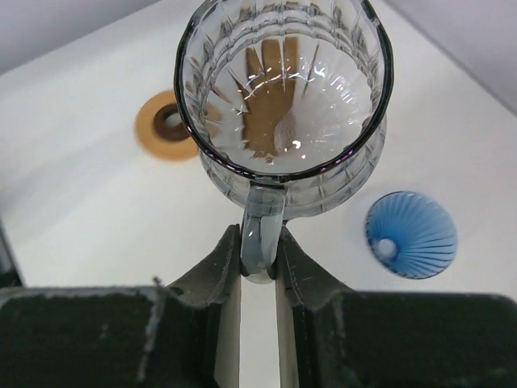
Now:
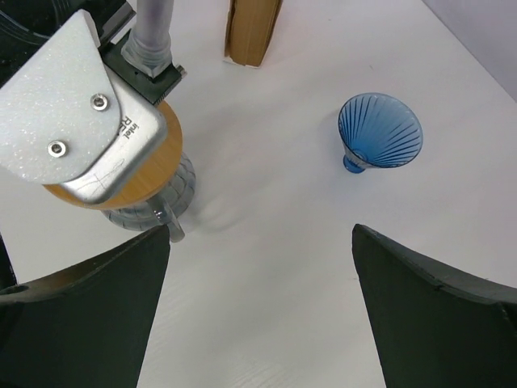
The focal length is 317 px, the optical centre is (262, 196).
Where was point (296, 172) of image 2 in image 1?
[327, 267]
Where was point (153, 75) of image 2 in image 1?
moved
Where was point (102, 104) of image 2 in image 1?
moved
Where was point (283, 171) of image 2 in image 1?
hidden
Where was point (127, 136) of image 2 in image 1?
moved
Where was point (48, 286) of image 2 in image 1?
on the gripper
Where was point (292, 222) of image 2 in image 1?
hidden
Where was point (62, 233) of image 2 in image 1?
hidden
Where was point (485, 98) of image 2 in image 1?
out of view
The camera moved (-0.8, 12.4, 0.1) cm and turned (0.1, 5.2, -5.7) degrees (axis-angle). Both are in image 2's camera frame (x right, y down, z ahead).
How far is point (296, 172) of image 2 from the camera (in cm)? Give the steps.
Match in image 1: (327, 267)
Lens distortion: small
Corrected for the turn = (327, 267) rotated by (-0.1, -5.2, 5.7) degrees = (290, 271)
Parallax in y = 271 - 172 = 99 px
Pixels from centre = 271 - 196 = 75 px
Depth = (focal length * move down - pixels from centre * move ahead) / parallax = (317 * 12.4 - 75 * 0.1) / 99 = (3930.8 - 7.5) / 99 = 3923.3 / 99 = 39.6 cm
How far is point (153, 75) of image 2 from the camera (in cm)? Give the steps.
Match in image 1: it moved, so can't triangulate
Depth ≈ 14.3 cm
